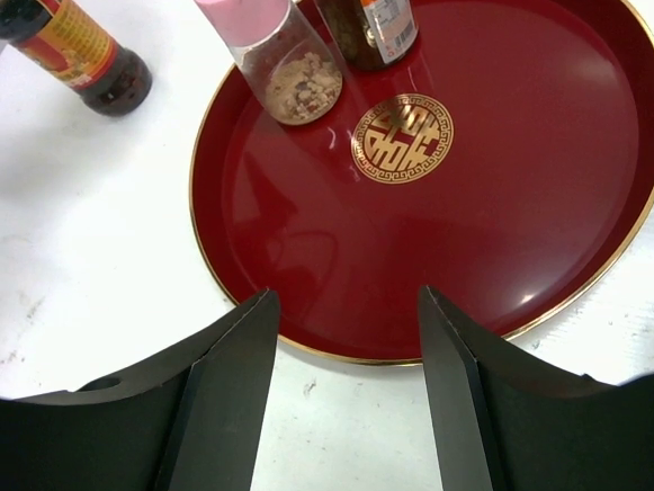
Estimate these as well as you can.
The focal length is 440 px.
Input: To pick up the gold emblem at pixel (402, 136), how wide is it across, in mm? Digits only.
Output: 70
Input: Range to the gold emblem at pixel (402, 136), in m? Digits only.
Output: 0.298
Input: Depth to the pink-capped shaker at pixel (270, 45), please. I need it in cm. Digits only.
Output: 27.2
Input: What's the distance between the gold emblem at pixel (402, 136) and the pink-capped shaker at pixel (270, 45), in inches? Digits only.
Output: 4.0
